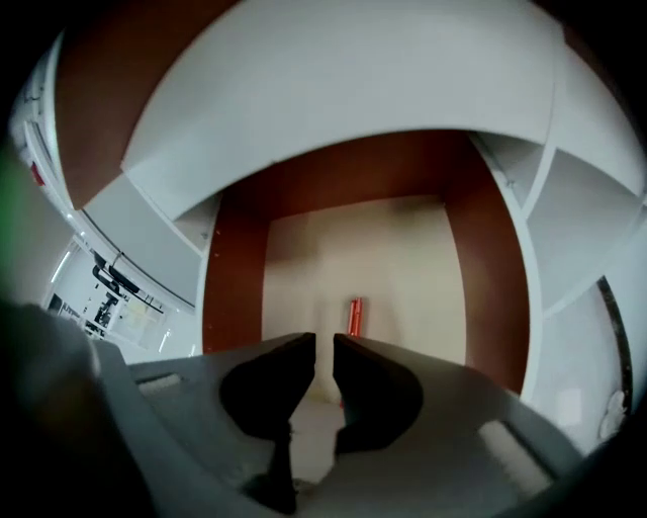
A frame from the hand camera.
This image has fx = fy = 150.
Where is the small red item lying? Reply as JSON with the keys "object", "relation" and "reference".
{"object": "small red item", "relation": "on", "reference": "pale drawer floor"}
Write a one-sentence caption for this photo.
A wide-angle view past black gripper fingers into a brown-sided drawer with a small red object inside.
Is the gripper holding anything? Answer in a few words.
Nothing clearly held
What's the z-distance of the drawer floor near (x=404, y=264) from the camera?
178 mm.
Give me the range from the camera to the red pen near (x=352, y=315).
165 mm.
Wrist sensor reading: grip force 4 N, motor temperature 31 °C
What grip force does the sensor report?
4 N
